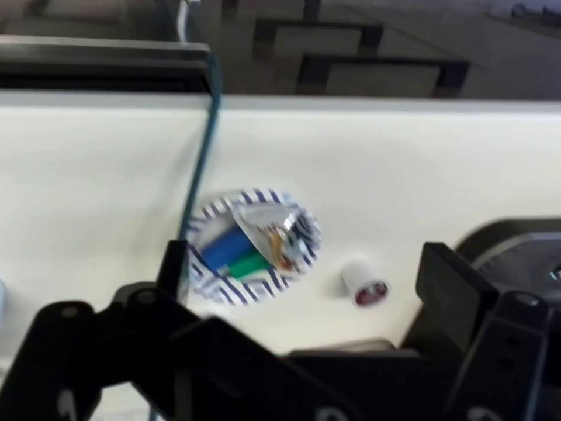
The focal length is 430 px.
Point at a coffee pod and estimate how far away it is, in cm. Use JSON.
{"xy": [363, 282], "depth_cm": 48.8}
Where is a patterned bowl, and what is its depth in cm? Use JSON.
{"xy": [253, 289], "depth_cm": 48.0}
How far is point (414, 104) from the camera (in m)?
0.43
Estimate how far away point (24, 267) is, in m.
0.44
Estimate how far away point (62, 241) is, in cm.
42.8
